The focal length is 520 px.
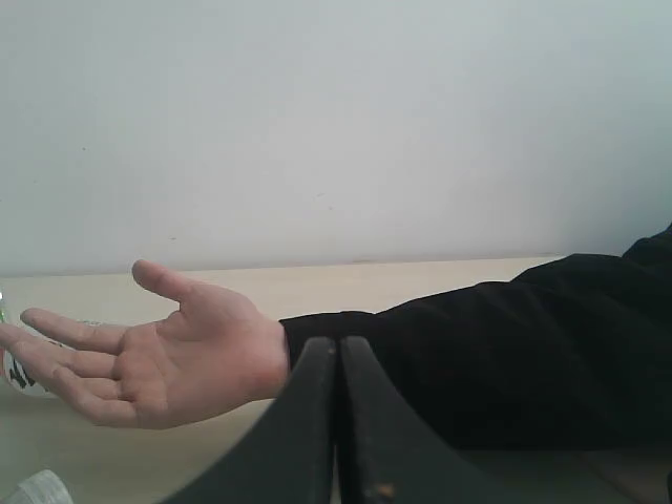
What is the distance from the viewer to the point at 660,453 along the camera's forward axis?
0.400 metres

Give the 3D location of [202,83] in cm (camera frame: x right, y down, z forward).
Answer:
(-14.9, -16.6, 58.4)

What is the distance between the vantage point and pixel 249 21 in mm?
558

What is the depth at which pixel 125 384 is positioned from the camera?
30.0 centimetres

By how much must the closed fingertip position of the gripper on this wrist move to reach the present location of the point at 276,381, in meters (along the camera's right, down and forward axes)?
(-0.034, 0.057, 0.187)

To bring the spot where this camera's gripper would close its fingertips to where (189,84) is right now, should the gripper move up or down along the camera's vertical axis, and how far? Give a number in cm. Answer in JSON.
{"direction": "up", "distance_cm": 19.6}

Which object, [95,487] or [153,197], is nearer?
[95,487]

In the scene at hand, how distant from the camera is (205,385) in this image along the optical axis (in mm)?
301

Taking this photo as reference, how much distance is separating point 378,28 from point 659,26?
34.3 cm

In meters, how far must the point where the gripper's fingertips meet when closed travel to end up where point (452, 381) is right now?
0.217

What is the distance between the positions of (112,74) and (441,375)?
0.473 m

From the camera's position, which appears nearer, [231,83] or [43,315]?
[43,315]

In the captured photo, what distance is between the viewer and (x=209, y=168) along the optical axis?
2.087 ft

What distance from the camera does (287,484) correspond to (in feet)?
0.208

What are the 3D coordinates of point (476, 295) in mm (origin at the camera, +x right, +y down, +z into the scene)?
(98, 45, 360)

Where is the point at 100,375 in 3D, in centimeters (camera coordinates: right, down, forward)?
(-13.7, 8.4, 30.4)

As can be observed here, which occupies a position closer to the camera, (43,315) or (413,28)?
(43,315)

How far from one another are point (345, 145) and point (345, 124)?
0.027 m

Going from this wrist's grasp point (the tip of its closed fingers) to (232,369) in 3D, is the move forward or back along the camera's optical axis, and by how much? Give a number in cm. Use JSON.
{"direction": "forward", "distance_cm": 18.3}

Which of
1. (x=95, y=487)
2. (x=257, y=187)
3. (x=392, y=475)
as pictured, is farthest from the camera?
(x=257, y=187)

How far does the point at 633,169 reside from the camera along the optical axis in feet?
2.376

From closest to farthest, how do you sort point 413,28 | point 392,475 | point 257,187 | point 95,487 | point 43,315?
point 392,475, point 43,315, point 95,487, point 413,28, point 257,187

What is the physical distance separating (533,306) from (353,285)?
32.0 cm

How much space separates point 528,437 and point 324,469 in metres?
0.293

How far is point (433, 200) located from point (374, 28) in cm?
23.8

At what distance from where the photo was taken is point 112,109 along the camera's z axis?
58.7 centimetres

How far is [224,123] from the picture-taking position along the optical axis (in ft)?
2.001
